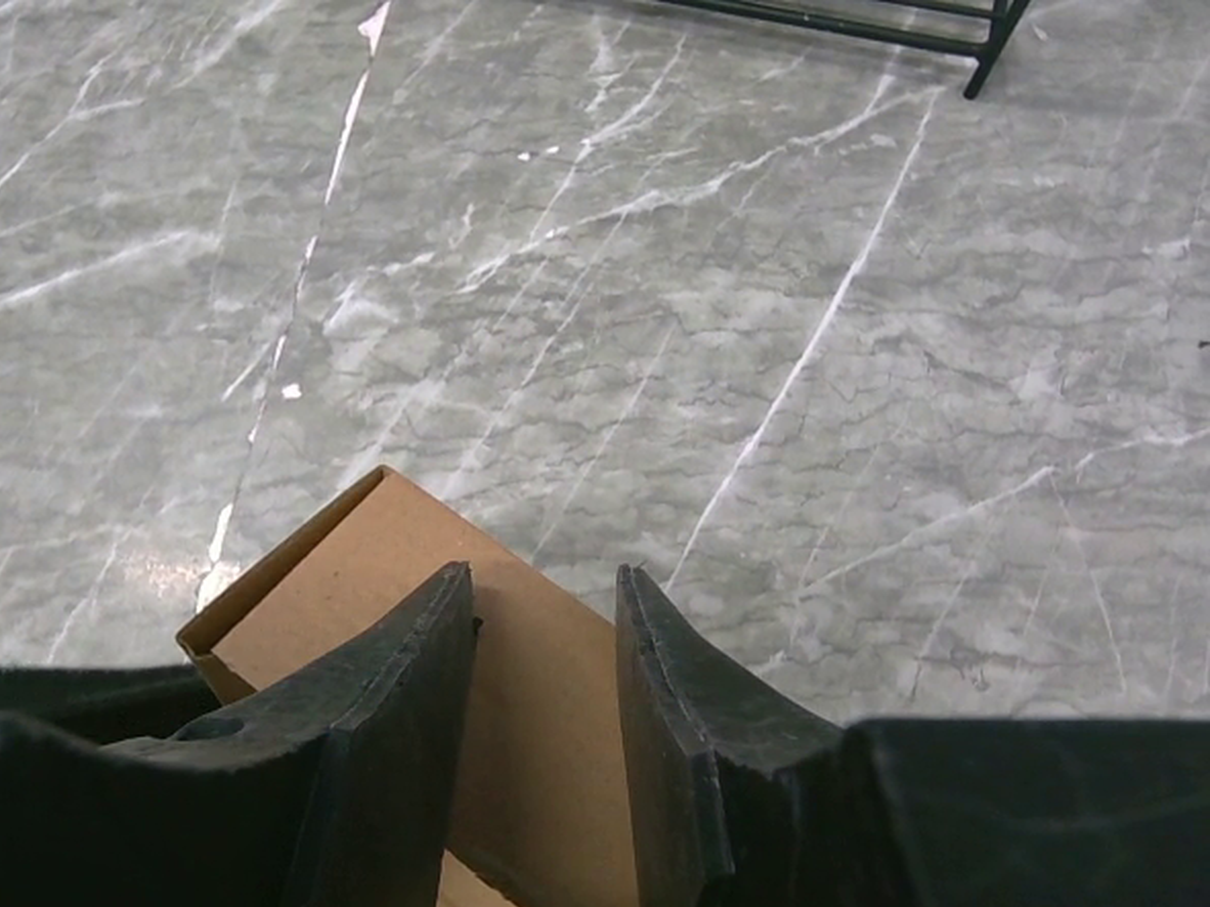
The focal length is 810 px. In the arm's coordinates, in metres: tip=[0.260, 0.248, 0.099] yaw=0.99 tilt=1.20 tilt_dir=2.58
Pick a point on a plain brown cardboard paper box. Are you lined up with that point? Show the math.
Plain brown cardboard paper box: at (539, 824)
Where the gripper would land if it went straight down: (543, 591)
Offset right in the image ≈ 0.002 m
Offset up in the image ≈ -0.041 m
Image right, in the arm's axes = (cos(yaw), sin(yaw)) = (cos(0.99), sin(0.99)) = (0.549, 0.836)
Image up, in the arm's axes = (-sin(yaw), cos(yaw)) = (-0.836, 0.549)
Move = offset right × image right + offset up × image up = 0.002 × (0.549, 0.836) + (-0.041) × (-0.836, 0.549) = (0.035, -0.021) m
Target = tip + move = (0.260, 0.248) + (0.035, -0.021) = (0.295, 0.227) m
Length of the move = √(0.035² + (-0.021)²) = 0.041 m
Lined up (within 0.02 m)? 0.041 ≥ 0.02, so no
